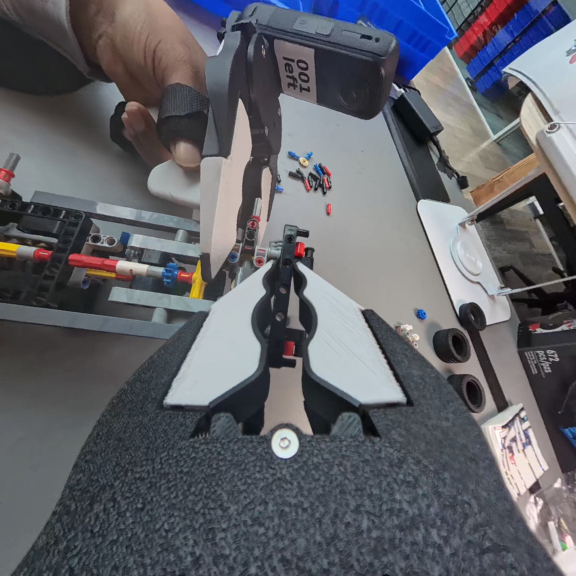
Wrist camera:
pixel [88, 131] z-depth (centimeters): 21.1
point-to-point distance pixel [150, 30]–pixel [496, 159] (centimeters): 401.1
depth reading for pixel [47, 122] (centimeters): 19.9
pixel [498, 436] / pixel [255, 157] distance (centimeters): 41.5
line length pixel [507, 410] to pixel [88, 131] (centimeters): 57.4
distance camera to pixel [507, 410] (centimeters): 32.8
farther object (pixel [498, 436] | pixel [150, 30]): pixel [498, 436]
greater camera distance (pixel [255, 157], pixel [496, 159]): pixel [496, 159]
